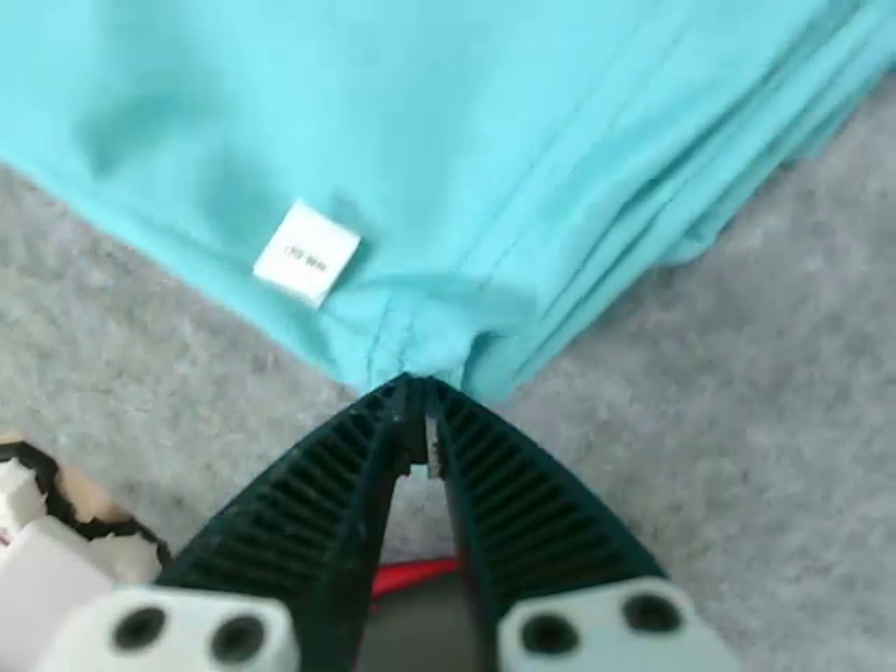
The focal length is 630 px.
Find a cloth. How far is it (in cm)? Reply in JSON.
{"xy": [462, 126], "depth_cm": 13.3}
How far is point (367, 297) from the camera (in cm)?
15.3
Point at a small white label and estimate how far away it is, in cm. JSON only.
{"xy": [305, 252], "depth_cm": 15.2}
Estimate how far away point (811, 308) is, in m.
0.14
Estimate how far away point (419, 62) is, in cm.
12.8
